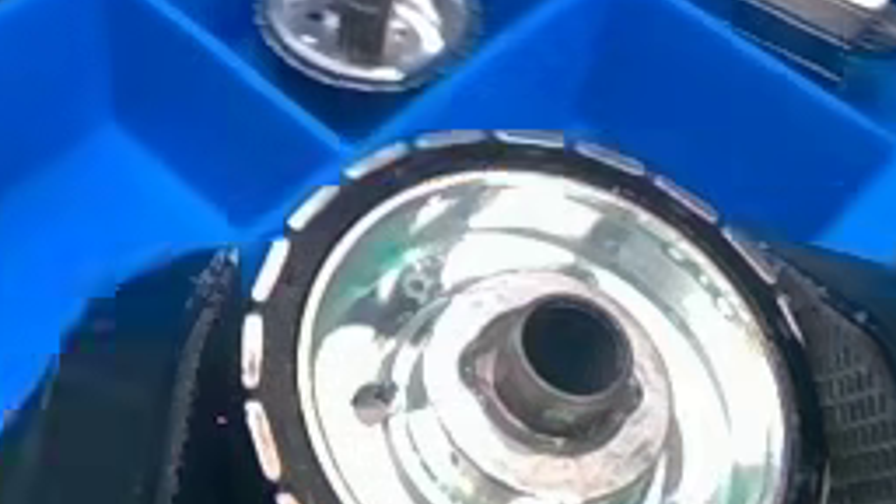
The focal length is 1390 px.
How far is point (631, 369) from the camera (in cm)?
7.8
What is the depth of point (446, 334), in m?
0.082
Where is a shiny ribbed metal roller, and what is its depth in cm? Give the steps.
Pixel: (537, 481)
Edges: (243, 456), (820, 456)
Apparent span = 820 - 243 = 577 px
Actual span ≈ 3.3 cm
Depth = focal length · actual span / apparent span = 1390 · 3.3 / 577 = 7.9 cm
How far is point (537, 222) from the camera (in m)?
0.090
